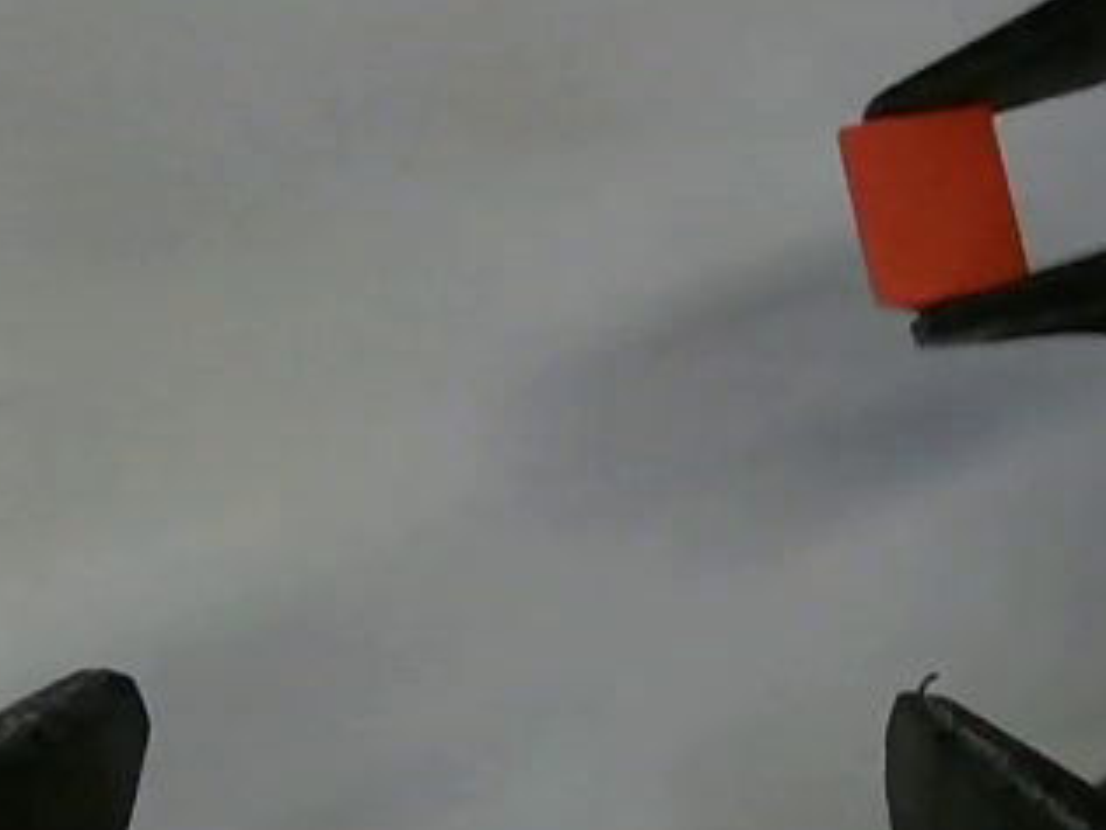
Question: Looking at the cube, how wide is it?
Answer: About 24 mm

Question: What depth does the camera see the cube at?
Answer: About 212 mm

